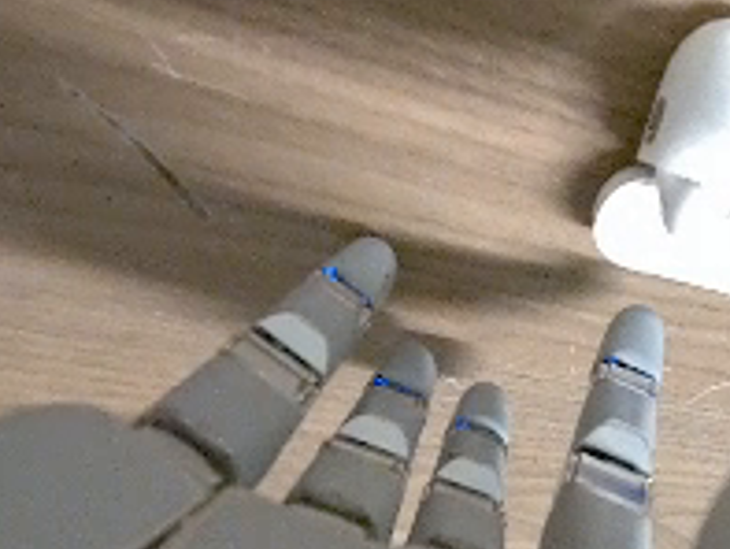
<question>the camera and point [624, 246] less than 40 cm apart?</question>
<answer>yes</answer>
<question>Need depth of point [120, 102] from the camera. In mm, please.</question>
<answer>172 mm.</answer>
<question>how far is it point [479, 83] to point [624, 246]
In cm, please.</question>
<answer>Estimated: 4.5 cm.</answer>
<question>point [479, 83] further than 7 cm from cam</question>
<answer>yes</answer>
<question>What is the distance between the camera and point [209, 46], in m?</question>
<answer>That's 0.165 m.</answer>
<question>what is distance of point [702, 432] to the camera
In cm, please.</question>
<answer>Somewhere near 24.4 cm.</answer>
